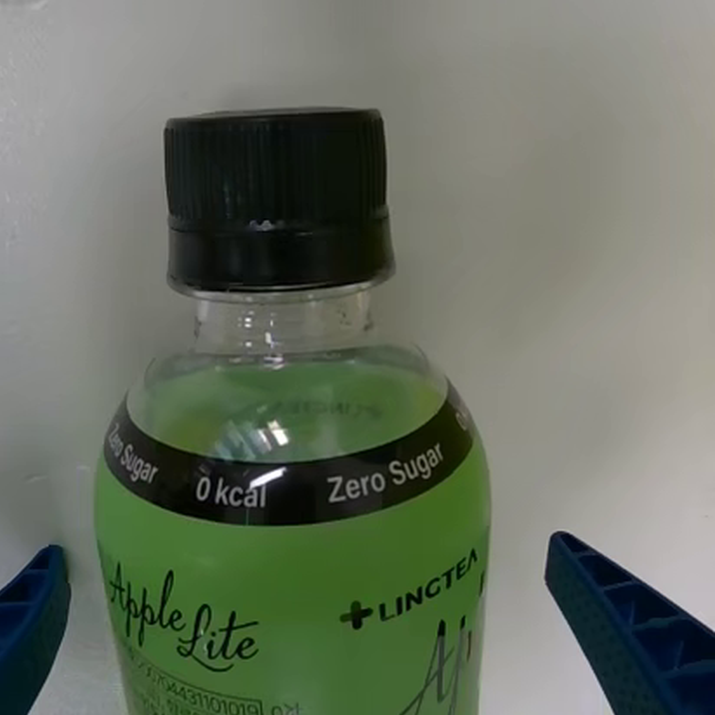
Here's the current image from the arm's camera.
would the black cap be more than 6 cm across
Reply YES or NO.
NO

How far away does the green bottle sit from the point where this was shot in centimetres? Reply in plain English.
Its depth is about 8.2 cm.

